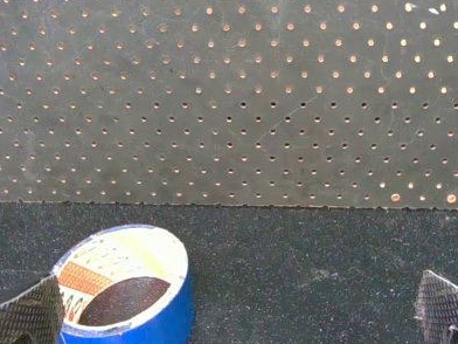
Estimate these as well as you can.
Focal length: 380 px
1. To drag the pegboard near (373, 76) away from the centre of the photo, which way should it be pulled, right or left?
Right
2. If I pad the canvas so the tape roll near (123, 270) ends up centred, which side needs the extra padding, right or left?
Left
